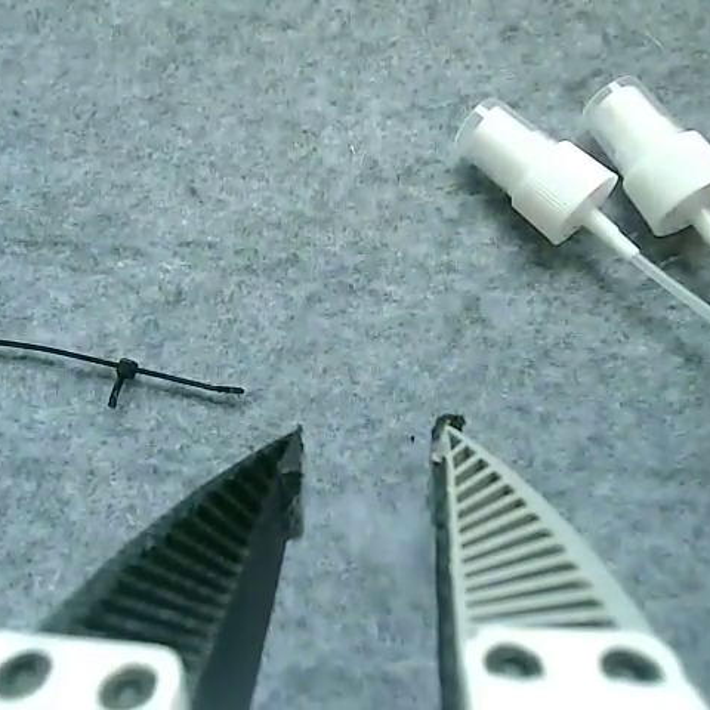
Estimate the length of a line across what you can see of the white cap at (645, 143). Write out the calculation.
Real size ≈ 4.2 cm
Endpoints: (600, 89), (700, 209)
Size in pixels = √((700 - 600)² + (209 - 89)²) = 156 px
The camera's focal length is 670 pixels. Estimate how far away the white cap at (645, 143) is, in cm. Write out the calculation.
Depth = focal length × real size / size in pixels = 670 × 4.2 / 156 = 18.0 cm
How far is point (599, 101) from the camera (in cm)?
18.4
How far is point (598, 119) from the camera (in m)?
0.185
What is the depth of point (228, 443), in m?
0.183
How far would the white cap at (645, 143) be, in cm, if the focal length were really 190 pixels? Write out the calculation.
Depth = focal length × real size / size in pixels = 190 × 4.2 / 156 = 5.1 cm
